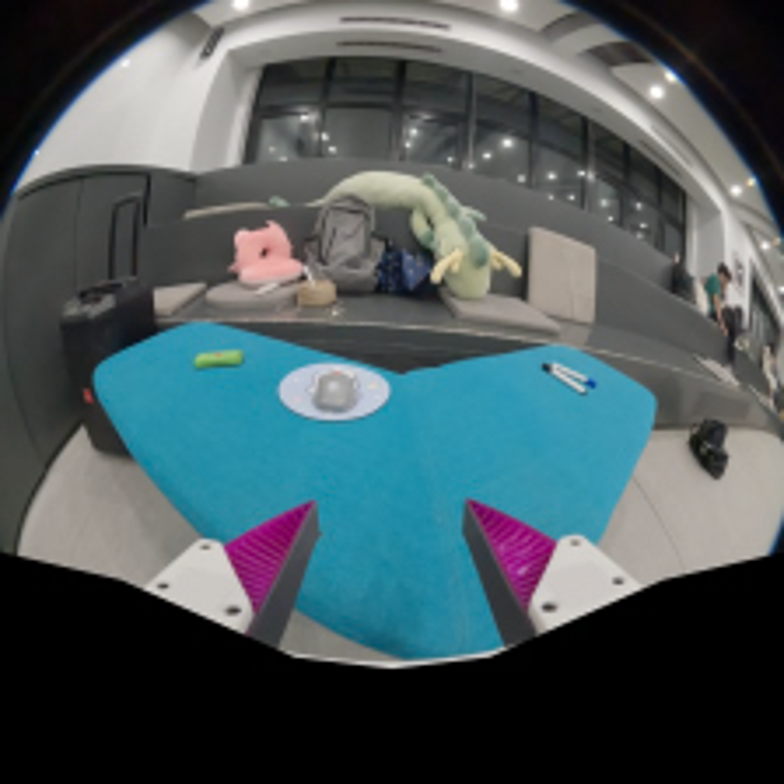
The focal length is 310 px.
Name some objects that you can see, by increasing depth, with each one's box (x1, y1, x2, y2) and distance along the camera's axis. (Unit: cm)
gray computer mouse: [312, 371, 357, 413], 48.6 cm
white plate: [280, 364, 392, 420], 53.9 cm
green cylindrical object: [192, 350, 245, 368], 57.4 cm
beige cushion: [154, 284, 206, 315], 98.2 cm
beige cushion: [438, 287, 560, 336], 116.1 cm
green dragon plush toy: [312, 172, 522, 298], 116.6 cm
gray backpack: [301, 196, 385, 294], 117.4 cm
pink plush toy: [228, 220, 304, 287], 119.7 cm
dark blue bag: [378, 242, 438, 298], 125.1 cm
beige cushion: [528, 228, 598, 322], 135.2 cm

